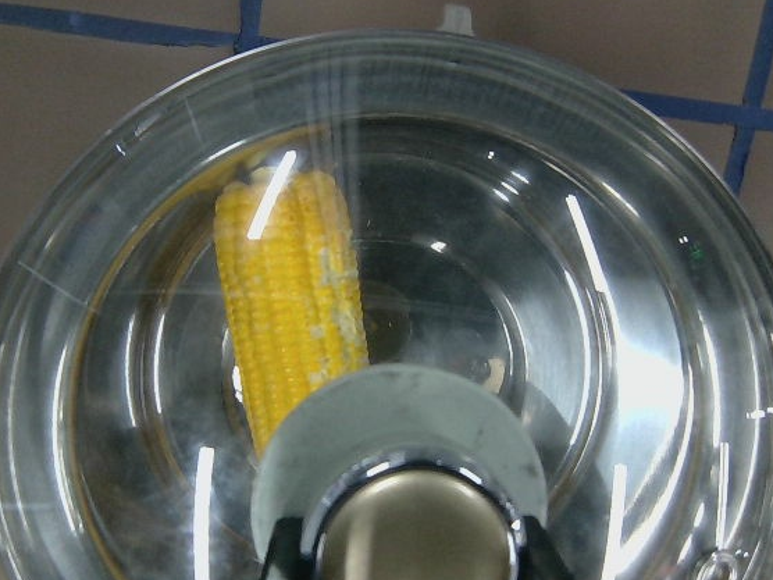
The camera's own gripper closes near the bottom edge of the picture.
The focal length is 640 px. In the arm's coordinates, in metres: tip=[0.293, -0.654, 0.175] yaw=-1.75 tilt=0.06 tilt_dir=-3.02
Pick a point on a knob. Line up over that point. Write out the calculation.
Knob: at (412, 550)
Going straight down, the gripper lands at: (406, 555)
Offset right in the image ≈ -0.002 m
Offset up in the image ≈ 0.014 m
Image right, in the arm's axes = (cos(yaw), sin(yaw)) = (cos(-1.75), sin(-1.75)) = (-0.178, -0.984)
Image up, in the arm's axes = (-sin(yaw), cos(yaw)) = (0.984, -0.178)
Move = offset right × image right + offset up × image up = -0.002 × (-0.178, -0.984) + 0.014 × (0.984, -0.178) = (0.014, -0.001) m
Goal = tip + move = (0.293, -0.654) + (0.014, -0.001) = (0.307, -0.655) m
Distance to move = √(0.014² + (-0.001)²) = 0.014 m
Lined up before the move (within 0.02 m)? 0.014 < 0.02, so yes
